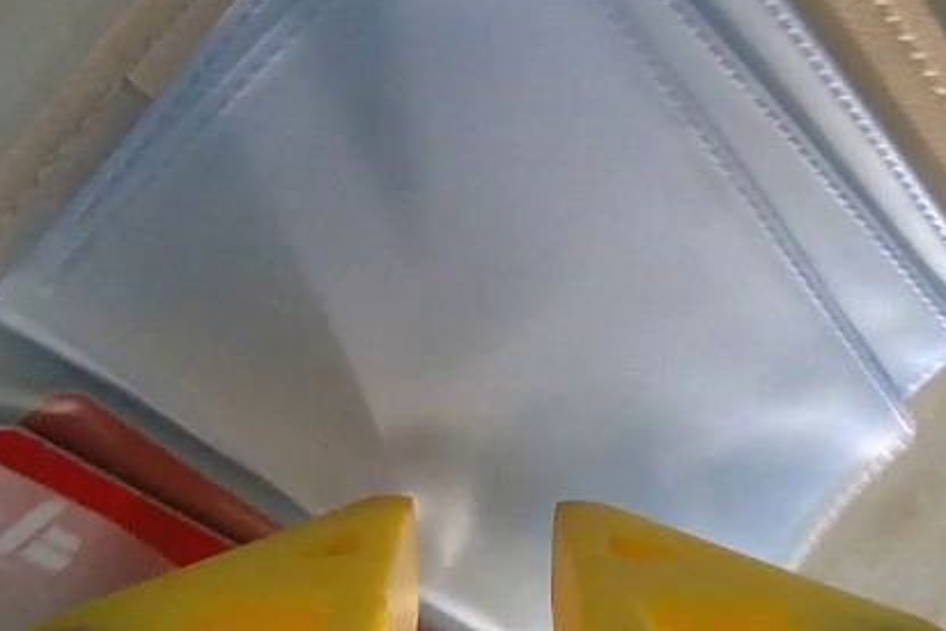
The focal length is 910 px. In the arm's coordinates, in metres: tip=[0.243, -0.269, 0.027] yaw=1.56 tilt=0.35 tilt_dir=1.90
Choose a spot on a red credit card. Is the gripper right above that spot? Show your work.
Red credit card: at (26, 531)
Going straight down, the gripper lands at: (465, 504)
Error right in the image ≈ -0.043 m
Error up in the image ≈ 0.006 m, after correcting for the viewing angle (in raw pixels, the point is below the landing spot)
Image right, in the arm's axes = (cos(yaw), sin(yaw)) = (cos(1.56), sin(1.56)) = (0.011, 1.000)
Image up, in the arm's axes = (-sin(yaw), cos(yaw)) = (-1.000, 0.011)
Move = error right * image right + error up * image up = -0.043 * (0.011, 1.000) + 0.006 * (-1.000, 0.011) = (-0.006, -0.043) m
Goal = tip + move = (0.243, -0.269) + (-0.006, -0.043) = (0.237, -0.312) m
Distance to move = sqrt((-0.006)^2 + (-0.043)^2) = 0.043 m
Lined up (within 0.02 m)? 0.043 >= 0.02, so no
